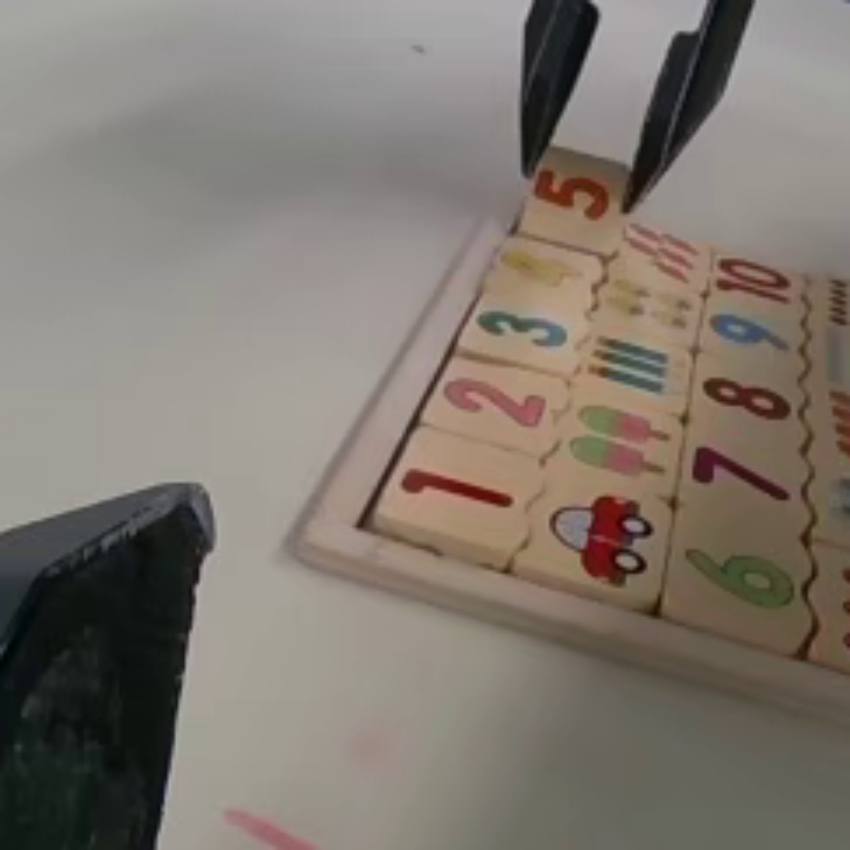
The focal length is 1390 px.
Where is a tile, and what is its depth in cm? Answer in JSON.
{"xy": [456, 494], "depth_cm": 26.1}
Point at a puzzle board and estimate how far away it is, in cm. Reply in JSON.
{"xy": [641, 449], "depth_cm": 29.5}
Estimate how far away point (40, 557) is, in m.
0.077
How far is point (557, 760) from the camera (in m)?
0.208
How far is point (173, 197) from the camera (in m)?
0.342
